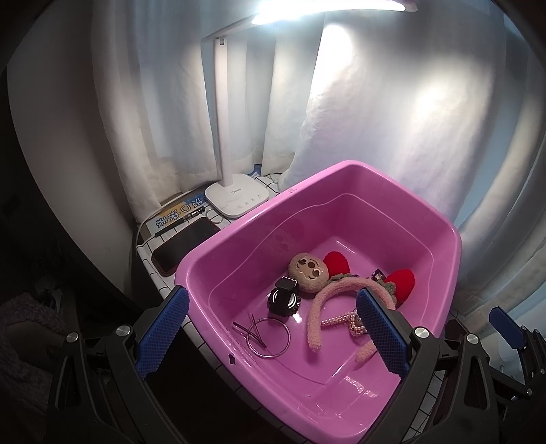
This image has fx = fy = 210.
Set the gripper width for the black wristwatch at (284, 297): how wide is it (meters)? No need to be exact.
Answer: About 0.05 meters.
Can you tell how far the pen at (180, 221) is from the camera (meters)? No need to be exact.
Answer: About 0.48 meters.
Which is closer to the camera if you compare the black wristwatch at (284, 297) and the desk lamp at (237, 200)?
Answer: The black wristwatch.
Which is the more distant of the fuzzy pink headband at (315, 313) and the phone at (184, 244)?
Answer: The phone.
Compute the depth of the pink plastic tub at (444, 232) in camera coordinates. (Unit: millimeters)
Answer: About 256 millimeters.
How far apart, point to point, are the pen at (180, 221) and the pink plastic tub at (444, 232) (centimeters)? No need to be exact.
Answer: About 55 centimeters.
